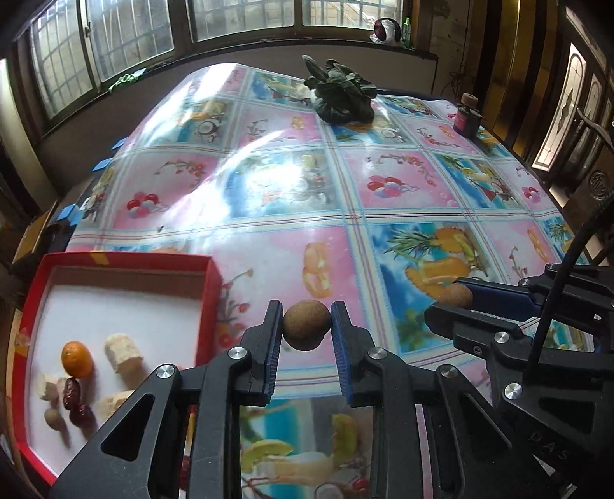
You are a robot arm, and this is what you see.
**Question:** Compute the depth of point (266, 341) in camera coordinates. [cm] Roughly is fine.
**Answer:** 9 centimetres

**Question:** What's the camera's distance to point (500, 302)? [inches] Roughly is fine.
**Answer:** 4 inches

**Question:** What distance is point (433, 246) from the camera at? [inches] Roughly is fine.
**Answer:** 8 inches

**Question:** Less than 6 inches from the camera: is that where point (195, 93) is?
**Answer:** nope

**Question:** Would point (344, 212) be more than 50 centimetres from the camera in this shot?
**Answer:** nope

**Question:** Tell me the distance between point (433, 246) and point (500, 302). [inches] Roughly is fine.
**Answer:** 5 inches

